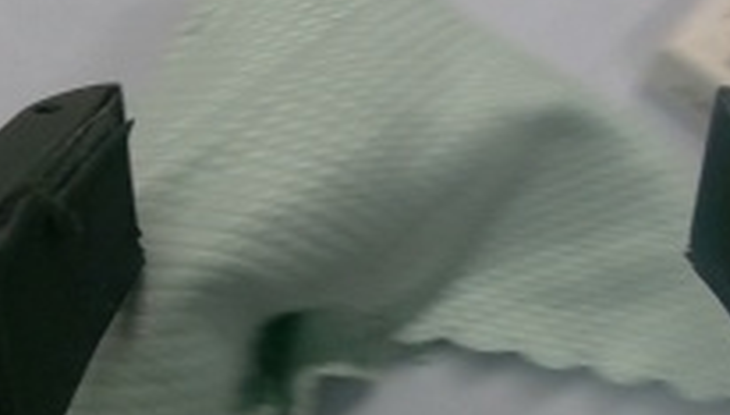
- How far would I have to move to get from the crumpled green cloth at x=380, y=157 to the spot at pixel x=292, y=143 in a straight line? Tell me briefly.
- Estimated: 1.4 cm.
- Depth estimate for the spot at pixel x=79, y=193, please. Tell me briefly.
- Roughly 8.2 cm.
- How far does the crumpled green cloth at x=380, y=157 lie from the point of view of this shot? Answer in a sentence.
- The depth is 11.6 cm.
